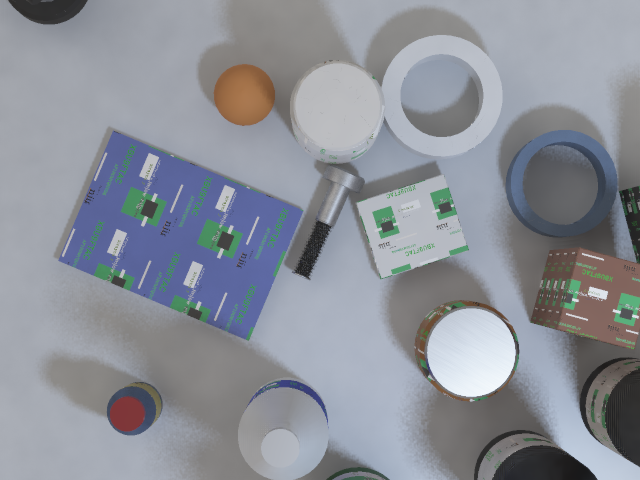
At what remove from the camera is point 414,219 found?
1736mm

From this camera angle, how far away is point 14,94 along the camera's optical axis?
1.766 metres

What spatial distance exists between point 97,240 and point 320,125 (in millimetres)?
270

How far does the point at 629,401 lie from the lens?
5.001 ft

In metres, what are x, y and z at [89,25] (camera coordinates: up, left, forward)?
(0.201, 0.216, 1.767)

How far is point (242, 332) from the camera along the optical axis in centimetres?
175.3

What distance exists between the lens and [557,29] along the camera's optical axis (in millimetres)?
1768

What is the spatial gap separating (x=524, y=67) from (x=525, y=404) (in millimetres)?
316

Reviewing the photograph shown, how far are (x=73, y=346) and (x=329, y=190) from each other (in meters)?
0.281

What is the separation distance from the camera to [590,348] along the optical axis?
1.762 m

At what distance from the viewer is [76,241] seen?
1754 mm

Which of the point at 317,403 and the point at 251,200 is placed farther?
the point at 251,200

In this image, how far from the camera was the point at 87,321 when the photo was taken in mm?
1762

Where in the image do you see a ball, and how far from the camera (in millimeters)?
[244,94], 1709 millimeters

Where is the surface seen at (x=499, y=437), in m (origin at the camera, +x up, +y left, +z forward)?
(-0.183, -0.166, 1.745)

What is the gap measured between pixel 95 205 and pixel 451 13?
379mm
